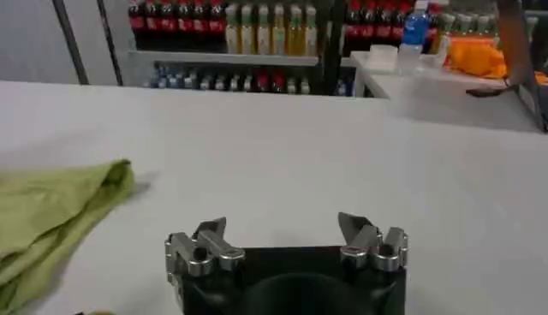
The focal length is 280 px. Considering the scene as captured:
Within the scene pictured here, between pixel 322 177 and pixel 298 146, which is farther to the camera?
pixel 298 146

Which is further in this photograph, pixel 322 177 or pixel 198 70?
pixel 198 70

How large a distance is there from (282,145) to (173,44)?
1120 millimetres

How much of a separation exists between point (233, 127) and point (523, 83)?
2.085 feet

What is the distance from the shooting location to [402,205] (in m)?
0.348

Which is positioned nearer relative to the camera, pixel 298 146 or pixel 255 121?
pixel 298 146

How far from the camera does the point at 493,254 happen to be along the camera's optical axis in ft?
0.945

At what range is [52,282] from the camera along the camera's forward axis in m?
0.247

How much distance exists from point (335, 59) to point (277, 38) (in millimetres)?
277

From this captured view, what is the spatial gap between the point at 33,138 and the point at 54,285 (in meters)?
0.337

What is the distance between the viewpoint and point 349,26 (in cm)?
125.4

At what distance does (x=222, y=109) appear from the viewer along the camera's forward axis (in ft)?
1.926

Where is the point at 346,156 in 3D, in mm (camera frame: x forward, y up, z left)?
(446, 11, -108)

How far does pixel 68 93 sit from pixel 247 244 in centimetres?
62.0

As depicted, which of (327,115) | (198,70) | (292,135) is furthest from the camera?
(198,70)

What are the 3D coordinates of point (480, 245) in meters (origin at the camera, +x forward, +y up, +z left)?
(0.298, -0.087, -0.216)

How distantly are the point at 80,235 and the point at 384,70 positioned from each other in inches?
36.32

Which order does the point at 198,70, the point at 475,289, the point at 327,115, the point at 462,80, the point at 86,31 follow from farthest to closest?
the point at 86,31
the point at 198,70
the point at 462,80
the point at 327,115
the point at 475,289

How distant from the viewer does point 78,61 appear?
1.887 m

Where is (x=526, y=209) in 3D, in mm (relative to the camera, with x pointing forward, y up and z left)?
(350, -58, -311)

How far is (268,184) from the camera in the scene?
0.378 m

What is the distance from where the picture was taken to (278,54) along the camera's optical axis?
1305mm

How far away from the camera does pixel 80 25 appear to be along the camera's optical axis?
178.1cm
